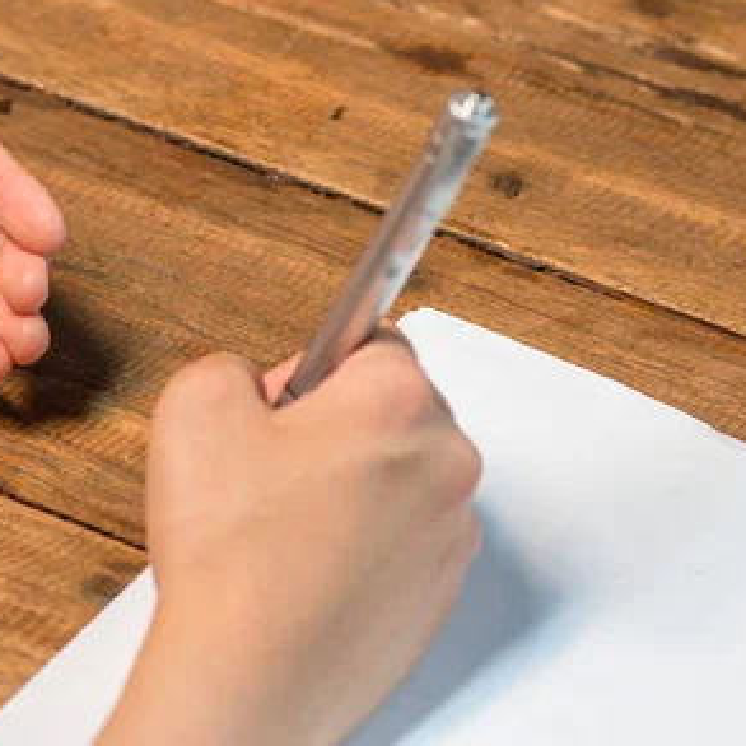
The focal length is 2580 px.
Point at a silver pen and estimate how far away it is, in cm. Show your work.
Pixel: (398, 240)
Opposite edges: (283, 406), (485, 95)
Size in pixels = sqrt((485 - 283)^2 + (406 - 95)^2) = 371 px
Actual size ≈ 9.0 cm
Distance = focal length * actual size / size in pixels = 2580 * 9.0 / 371 = 62.6 cm
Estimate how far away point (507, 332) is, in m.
0.78
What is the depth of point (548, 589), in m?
0.71
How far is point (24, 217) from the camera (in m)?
0.75
